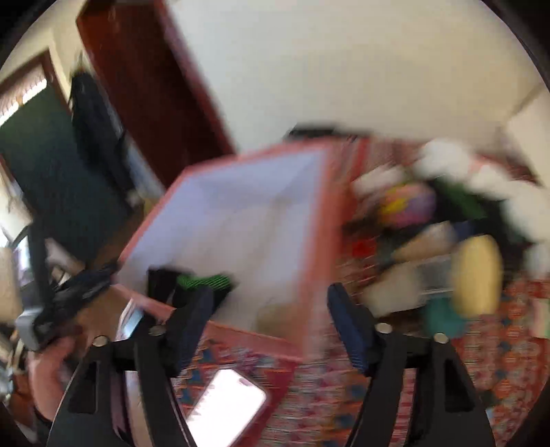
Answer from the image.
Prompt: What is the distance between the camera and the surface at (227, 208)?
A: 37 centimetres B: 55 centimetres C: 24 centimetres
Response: B: 55 centimetres

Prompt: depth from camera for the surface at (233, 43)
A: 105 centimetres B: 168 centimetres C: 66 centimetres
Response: C: 66 centimetres

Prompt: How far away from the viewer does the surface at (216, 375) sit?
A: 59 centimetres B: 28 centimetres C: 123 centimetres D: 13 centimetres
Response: B: 28 centimetres

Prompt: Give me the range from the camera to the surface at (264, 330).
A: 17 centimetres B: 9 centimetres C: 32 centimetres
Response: C: 32 centimetres

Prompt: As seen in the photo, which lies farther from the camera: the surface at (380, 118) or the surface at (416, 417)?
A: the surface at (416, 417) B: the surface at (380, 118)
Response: B: the surface at (380, 118)

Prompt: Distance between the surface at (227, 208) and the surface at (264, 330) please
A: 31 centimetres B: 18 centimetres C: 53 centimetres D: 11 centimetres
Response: A: 31 centimetres

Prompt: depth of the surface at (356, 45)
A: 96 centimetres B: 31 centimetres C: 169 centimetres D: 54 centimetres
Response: D: 54 centimetres

